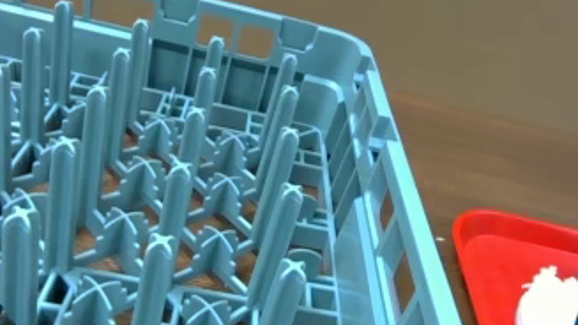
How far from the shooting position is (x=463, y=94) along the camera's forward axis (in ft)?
2.08

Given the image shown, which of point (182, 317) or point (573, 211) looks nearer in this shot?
point (182, 317)

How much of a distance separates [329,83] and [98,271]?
0.767 ft

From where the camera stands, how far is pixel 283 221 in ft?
0.94

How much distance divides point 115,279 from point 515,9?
47.5cm

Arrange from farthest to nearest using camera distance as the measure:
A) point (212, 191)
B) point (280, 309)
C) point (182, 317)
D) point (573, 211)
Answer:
1. point (573, 211)
2. point (212, 191)
3. point (182, 317)
4. point (280, 309)

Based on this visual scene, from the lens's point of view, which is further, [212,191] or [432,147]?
[432,147]

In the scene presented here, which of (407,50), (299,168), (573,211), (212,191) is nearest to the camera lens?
(212,191)

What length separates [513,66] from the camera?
0.61 m

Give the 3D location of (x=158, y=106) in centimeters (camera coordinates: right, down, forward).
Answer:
(-10.2, -4.4, 45.0)

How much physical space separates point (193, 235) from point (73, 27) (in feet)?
0.59

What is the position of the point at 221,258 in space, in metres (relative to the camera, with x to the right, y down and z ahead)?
(-0.038, 0.054, 0.332)

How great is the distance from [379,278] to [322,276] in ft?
0.28

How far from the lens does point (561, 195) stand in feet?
1.74

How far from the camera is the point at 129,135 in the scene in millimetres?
422

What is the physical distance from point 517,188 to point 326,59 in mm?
217

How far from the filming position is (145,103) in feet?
1.48

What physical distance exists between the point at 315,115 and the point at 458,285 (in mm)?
174

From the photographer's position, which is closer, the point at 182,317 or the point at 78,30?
the point at 182,317

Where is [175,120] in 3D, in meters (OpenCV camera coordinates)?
(-0.084, -0.031, 0.430)

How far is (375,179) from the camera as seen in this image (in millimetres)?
306

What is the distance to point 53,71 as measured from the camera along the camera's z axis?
41.0cm

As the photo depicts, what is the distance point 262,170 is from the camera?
15.85 inches
